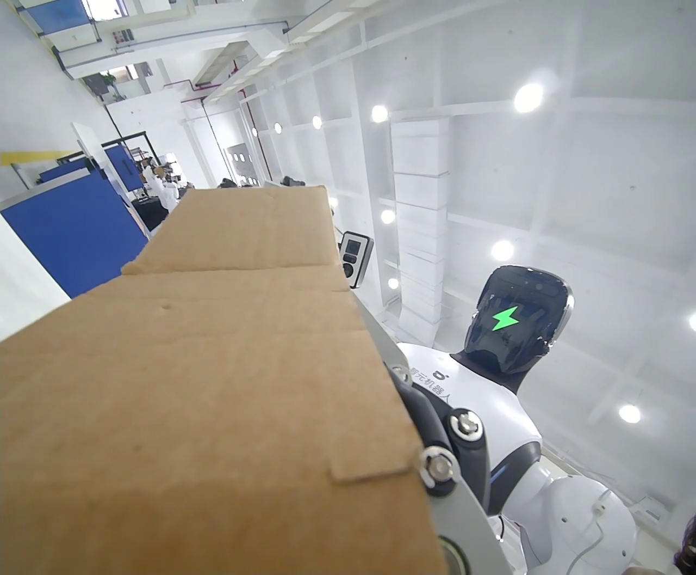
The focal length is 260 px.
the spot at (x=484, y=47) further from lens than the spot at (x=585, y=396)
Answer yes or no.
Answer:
no
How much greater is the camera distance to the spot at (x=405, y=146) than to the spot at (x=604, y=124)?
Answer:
1.78 metres
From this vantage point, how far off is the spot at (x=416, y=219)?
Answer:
5.30 metres
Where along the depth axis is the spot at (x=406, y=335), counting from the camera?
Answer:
7.30 metres
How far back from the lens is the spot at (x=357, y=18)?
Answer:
4.21 metres
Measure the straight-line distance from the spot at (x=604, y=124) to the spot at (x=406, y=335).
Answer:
5.65 metres
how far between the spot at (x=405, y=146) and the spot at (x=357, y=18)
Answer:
2.31 metres
